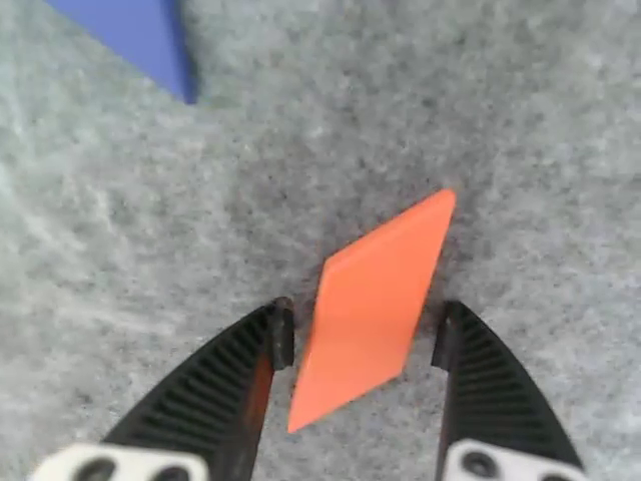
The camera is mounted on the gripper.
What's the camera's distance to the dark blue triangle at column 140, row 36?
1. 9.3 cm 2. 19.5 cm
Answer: 1. 9.3 cm
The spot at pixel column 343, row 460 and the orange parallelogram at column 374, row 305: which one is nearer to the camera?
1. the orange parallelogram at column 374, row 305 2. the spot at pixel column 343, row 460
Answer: 1. the orange parallelogram at column 374, row 305
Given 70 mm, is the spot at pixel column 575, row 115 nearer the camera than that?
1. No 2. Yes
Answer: 1. No
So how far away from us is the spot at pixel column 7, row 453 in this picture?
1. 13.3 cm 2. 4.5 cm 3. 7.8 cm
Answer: 1. 13.3 cm
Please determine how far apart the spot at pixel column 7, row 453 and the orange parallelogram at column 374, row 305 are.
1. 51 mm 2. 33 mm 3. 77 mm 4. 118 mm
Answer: 4. 118 mm
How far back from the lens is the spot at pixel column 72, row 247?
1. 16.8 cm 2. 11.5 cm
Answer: 2. 11.5 cm
